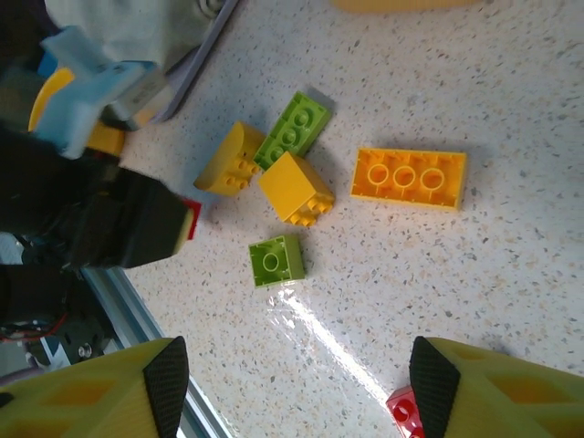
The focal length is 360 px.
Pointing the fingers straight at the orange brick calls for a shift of 6.7 cm right and 0.1 cm up.
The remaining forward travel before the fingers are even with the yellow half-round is 19.2 cm.
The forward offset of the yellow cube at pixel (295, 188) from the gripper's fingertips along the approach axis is 15.4 cm.
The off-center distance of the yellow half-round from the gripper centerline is 4.9 cm left.
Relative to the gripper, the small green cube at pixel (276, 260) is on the left.
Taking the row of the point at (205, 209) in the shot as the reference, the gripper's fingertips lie below it.
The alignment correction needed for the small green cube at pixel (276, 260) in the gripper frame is 1.4 cm left and 6.6 cm down.
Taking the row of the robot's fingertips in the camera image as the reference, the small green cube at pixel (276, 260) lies above it.
